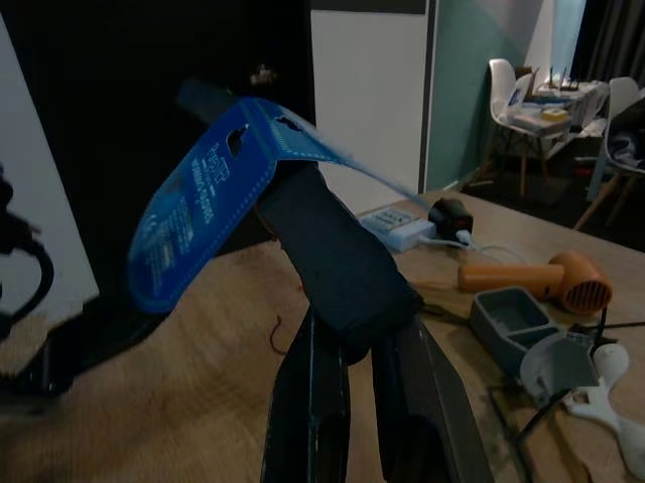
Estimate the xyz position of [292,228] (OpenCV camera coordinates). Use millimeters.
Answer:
(-7, -2, 97)

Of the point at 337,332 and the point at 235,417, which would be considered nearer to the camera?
the point at 337,332

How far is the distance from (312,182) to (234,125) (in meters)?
0.05

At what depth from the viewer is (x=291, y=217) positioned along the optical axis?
0.10 metres

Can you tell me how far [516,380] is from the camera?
330mm

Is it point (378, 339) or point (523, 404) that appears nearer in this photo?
point (378, 339)

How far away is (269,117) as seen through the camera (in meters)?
0.13

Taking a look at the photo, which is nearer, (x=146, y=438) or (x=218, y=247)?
(x=218, y=247)

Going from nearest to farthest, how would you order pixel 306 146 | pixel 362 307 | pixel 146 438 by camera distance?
pixel 362 307, pixel 306 146, pixel 146 438

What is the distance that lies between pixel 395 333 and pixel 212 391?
0.30m

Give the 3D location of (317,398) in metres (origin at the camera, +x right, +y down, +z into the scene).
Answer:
(-0.001, 0.027, 0.067)

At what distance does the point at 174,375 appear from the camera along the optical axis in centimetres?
36.0

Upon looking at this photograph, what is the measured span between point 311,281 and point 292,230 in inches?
0.66

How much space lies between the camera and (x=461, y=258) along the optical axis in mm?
543

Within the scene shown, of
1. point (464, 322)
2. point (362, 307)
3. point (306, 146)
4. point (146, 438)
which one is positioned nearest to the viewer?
point (362, 307)

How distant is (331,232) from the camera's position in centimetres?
9.1

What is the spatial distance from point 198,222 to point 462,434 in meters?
0.10

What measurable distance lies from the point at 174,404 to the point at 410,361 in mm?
310

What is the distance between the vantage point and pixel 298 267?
8.9 cm

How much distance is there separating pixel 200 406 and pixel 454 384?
11.77 inches

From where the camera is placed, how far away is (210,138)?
0.510 feet

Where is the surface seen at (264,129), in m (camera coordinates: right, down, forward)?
(-0.017, -0.032, 0.122)

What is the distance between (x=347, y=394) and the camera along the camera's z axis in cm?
7.1
